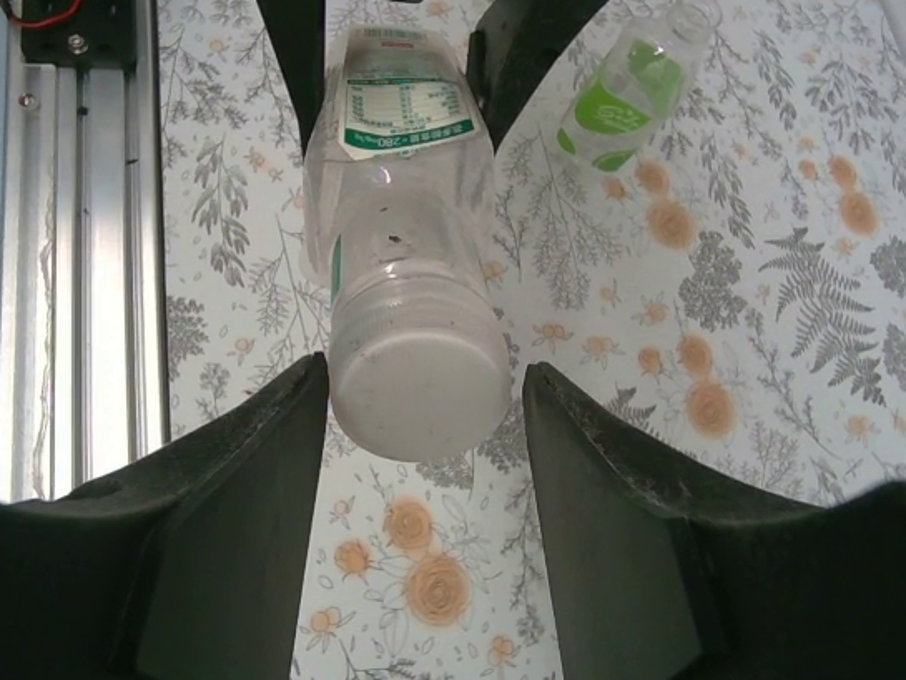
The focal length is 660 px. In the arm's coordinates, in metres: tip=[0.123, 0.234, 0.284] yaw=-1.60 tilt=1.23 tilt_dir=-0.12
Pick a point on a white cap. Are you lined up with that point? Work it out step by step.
White cap: at (419, 368)
Going straight down, the gripper lands at: (424, 374)
Gap right in the picture: about -0.005 m
Gap up in the picture: about -0.002 m
Picture right, in the arm's axes = (cos(yaw), sin(yaw)) = (cos(-1.60), sin(-1.60)) = (-0.029, -1.000)
Picture up, in the arm's axes = (-sin(yaw), cos(yaw)) = (1.000, -0.029)
Move = gap right * picture right + gap up * picture up = -0.005 * (-0.029, -1.000) + (-0.002) * (1.000, -0.029) = (-0.002, 0.005) m
Goal = tip + move = (0.123, 0.234) + (-0.002, 0.005) = (0.121, 0.239) m
Length of the move = sqrt((-0.002)^2 + 0.005^2) = 0.005 m
Lined up (within 0.02 m)? 0.005 < 0.02, so yes
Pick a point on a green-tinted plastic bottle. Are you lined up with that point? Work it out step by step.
Green-tinted plastic bottle: at (640, 80)
Going straight down, the gripper lands at: (424, 374)
Gap right in the picture: about 0.177 m
Gap up in the picture: about 0.232 m
Picture right, in the arm's axes = (cos(yaw), sin(yaw)) = (cos(-1.60), sin(-1.60)) = (-0.029, -1.000)
Picture up, in the arm's axes = (-sin(yaw), cos(yaw)) = (1.000, -0.029)
Move = gap right * picture right + gap up * picture up = 0.177 * (-0.029, -1.000) + 0.232 * (1.000, -0.029) = (0.227, -0.184) m
Goal = tip + move = (0.123, 0.234) + (0.227, -0.184) = (0.350, 0.050) m
Length of the move = sqrt(0.227^2 + (-0.184)^2) = 0.292 m
Lined up (within 0.02 m)? 0.292 >= 0.02, so no
